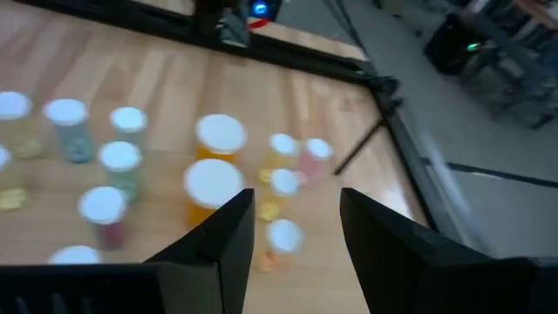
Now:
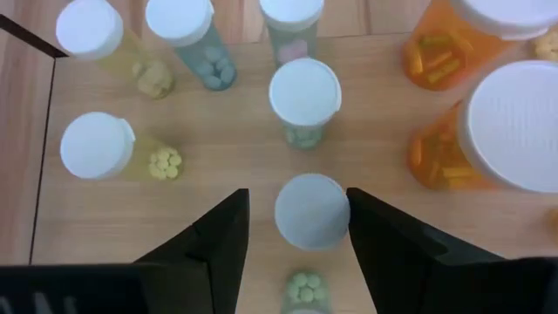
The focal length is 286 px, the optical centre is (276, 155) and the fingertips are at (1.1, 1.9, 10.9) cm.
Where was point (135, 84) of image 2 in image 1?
[16, 146]
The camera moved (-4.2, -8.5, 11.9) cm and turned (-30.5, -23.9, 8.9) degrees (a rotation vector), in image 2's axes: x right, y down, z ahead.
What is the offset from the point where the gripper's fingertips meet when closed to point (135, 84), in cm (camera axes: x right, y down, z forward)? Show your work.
Same point in image 1: (16, 146)
Lens distortion: small
Without the rotation = (16, 146) rotated by (30.5, 23.9, -8.9) degrees = (155, 27)
Disparity in y = 27 - 84 = -57 px
Pixels from centre = 27 - 155 = -128 px
Depth = (focal length * move down - pixels from centre * move ahead) / disparity = (286 * (-8.5) - (-128) * 11.9) / (-57) = (-2431 - (-1523.2)) / (-57) = -907.8 / (-57) = 15.9 cm
Right of the camera = (x - centre x) * depth / focal length = (135 - 276) * 15.9 / 286 = -7.8 cm
Down from the camera = (y - centre y) * depth / focal length = (84 - 155) * 15.9 / 286 = -3.9 cm
Offset = (right, down, depth) - fingertips = (-7.8, -3.9, 15.9) - (1.1, 1.9, 10.9) = (-8.9, -5.8, 5.0) cm
Between the fingers? no
